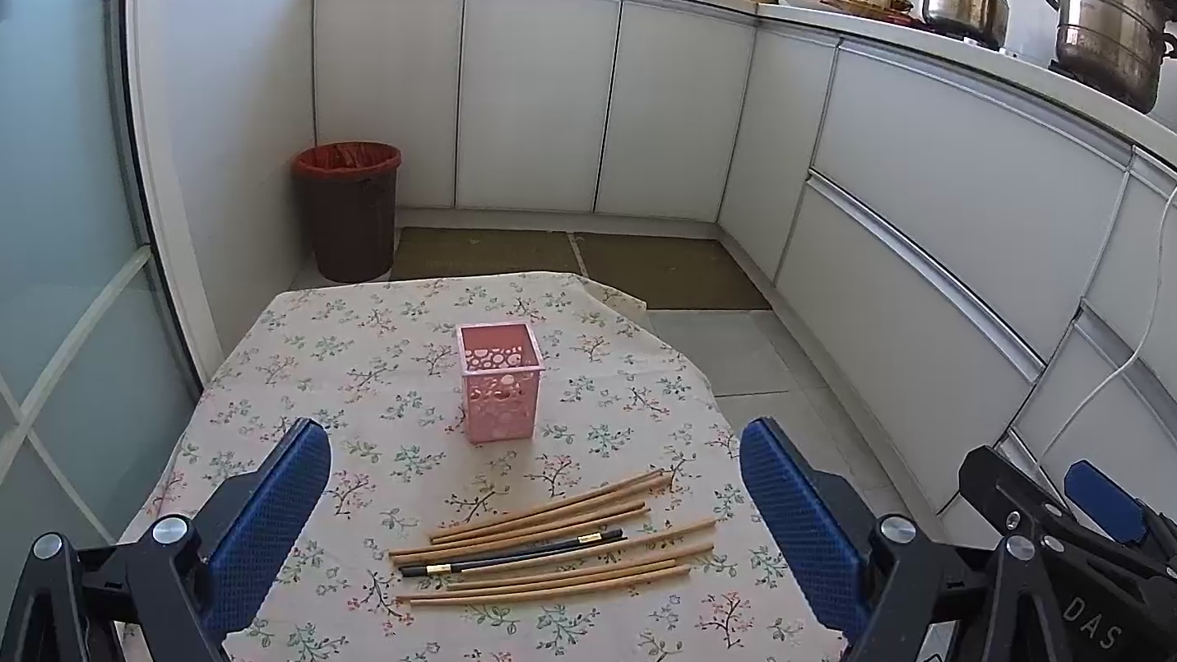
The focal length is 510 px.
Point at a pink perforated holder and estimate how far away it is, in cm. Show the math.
Location: (498, 354)
Endpoints: (496, 323), (508, 438)
Size in the image = sqrt((508 - 496)**2 + (438 - 323)**2) = 116 px
True size ~ 11.9 cm
Depth = focal length * true size / size in the image = 510 * 11.9 / 116 = 52.3 cm
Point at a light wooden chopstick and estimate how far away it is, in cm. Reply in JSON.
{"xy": [631, 580], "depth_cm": 37.5}
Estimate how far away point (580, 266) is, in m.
1.387
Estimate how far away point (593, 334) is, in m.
0.687
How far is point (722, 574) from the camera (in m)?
0.383
